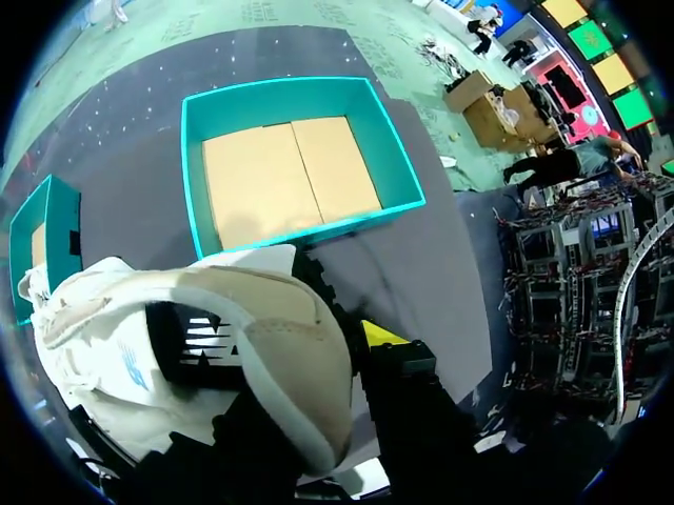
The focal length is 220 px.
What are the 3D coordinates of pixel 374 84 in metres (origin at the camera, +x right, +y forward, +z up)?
(0.289, 1.614, 1.398)

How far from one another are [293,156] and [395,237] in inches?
11.46

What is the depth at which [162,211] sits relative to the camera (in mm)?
346

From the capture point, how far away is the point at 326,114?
1.551 feet

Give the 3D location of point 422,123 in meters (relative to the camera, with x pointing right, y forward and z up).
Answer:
(0.260, 0.612, 0.380)

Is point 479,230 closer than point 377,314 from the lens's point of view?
No

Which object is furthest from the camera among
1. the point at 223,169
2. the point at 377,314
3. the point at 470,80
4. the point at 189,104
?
the point at 470,80

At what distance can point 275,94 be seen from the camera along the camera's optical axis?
349 millimetres

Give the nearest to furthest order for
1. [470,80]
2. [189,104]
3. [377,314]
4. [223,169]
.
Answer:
[189,104]
[223,169]
[377,314]
[470,80]

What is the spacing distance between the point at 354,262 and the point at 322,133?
1.004 ft

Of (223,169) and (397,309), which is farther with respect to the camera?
(397,309)

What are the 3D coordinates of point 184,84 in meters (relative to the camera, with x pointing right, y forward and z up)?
(-1.215, 1.073, 1.220)

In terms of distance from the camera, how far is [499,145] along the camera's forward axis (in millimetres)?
1957

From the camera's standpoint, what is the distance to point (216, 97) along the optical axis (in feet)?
0.952

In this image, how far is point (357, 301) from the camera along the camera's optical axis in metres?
0.451

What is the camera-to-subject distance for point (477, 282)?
58.0 cm

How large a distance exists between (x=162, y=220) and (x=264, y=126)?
0.301m

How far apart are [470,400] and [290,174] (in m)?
2.283

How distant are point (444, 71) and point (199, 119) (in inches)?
125.82

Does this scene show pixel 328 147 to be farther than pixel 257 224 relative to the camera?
Yes

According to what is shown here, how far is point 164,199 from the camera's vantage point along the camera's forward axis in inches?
13.81

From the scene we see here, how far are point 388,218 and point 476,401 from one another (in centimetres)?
224.6

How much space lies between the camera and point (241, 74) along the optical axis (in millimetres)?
1245
